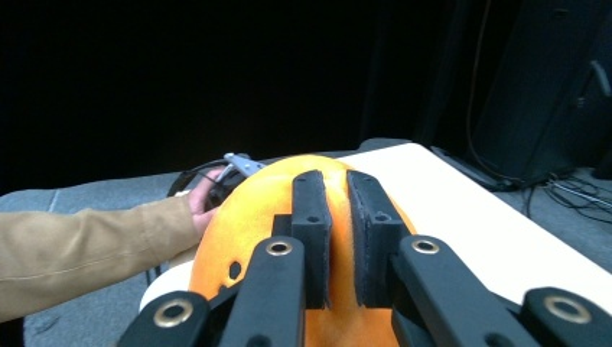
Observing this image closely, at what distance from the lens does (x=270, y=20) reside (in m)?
1.266

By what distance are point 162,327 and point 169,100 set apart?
55.71 inches

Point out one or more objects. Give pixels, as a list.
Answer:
- orange fabric (289, 210)

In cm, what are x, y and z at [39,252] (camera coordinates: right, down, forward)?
(-31.7, 9.4, 37.2)

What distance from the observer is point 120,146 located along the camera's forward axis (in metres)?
1.364

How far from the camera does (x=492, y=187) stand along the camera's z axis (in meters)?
1.720

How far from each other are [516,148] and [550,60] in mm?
419

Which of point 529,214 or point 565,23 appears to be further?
point 529,214

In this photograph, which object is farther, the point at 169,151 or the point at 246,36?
the point at 169,151

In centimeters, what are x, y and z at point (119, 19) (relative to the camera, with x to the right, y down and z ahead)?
(-66.6, -54.9, 111.3)

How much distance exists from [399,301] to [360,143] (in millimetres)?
1736

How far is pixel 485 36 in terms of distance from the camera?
1.445 meters

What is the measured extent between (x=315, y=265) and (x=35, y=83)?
1488mm

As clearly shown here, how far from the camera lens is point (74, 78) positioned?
1166 millimetres

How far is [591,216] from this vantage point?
1592 mm

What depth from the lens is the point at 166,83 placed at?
127.4 cm

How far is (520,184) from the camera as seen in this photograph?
5.399 ft

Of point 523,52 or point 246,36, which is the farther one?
point 523,52
